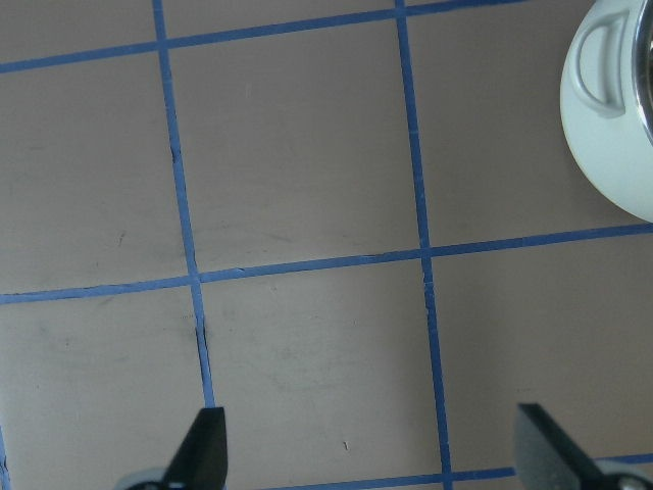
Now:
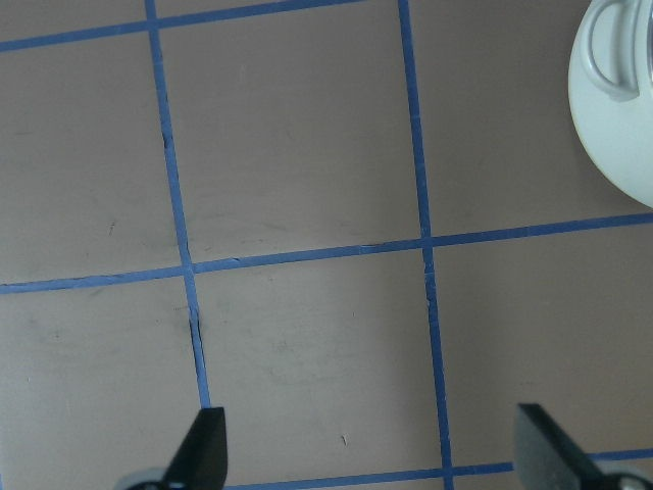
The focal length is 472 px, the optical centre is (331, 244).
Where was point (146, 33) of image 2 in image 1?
[156, 52]
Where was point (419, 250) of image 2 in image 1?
[418, 260]
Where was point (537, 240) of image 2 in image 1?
[532, 250]
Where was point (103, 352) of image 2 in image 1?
[112, 360]
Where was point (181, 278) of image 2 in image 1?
[188, 287]
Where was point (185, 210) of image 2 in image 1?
[192, 222]
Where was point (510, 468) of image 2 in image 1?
[510, 472]
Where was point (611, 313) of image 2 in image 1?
[605, 321]
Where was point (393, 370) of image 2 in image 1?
[393, 377]
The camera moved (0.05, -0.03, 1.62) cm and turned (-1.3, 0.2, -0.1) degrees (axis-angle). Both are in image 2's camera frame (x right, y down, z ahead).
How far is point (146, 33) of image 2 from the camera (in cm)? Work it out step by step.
In image 1: (156, 52)
Lens distortion: small
Corrected for the turn = (156, 52) rotated by (1.3, -0.2, 0.1) degrees = (153, 39)
Shift in x = 153 - 146 = 7 px, too small to triangulate
Depth by eye: about 45.2 cm
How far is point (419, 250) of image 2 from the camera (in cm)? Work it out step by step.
In image 1: (418, 260)
Lens distortion: small
Corrected for the turn = (418, 260) rotated by (1.3, -0.2, 0.1) degrees = (416, 249)
Shift in x = 416 - 419 = -3 px, too small to triangulate
Depth by eye: about 46.2 cm
